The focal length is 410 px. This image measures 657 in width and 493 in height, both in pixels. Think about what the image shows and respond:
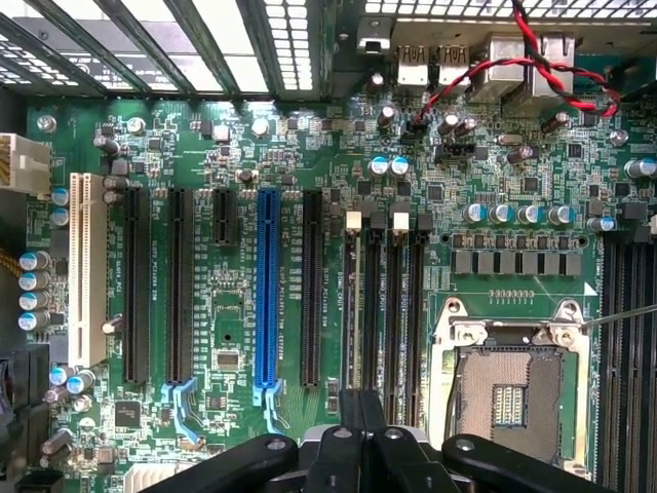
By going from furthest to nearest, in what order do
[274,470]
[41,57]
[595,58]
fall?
1. [595,58]
2. [41,57]
3. [274,470]

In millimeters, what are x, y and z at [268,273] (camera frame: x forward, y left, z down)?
(185, 27, 10)

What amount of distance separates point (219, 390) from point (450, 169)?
15.3cm

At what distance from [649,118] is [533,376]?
0.447 ft

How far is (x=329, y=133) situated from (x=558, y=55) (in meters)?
0.100

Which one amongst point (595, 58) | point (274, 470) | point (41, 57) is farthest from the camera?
point (595, 58)

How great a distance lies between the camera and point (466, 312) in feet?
0.634

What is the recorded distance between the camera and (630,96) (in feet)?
0.606

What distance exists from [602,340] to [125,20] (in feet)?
0.779

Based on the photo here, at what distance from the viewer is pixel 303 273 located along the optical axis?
186 millimetres

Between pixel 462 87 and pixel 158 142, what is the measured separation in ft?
0.466

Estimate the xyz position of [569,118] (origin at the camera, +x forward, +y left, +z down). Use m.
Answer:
(0.192, -0.116, -0.064)

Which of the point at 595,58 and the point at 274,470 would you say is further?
the point at 595,58

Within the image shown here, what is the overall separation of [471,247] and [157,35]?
0.156 meters

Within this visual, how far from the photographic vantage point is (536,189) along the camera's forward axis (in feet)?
0.629

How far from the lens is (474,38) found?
0.546ft

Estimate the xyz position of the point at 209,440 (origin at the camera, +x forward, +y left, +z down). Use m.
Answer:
(0.193, 0.057, 0.091)

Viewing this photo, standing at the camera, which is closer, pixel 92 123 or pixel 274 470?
pixel 274 470

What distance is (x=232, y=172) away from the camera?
0.628 ft

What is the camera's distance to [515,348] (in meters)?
0.193

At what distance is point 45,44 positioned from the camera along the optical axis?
144 mm

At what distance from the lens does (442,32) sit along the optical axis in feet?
0.530
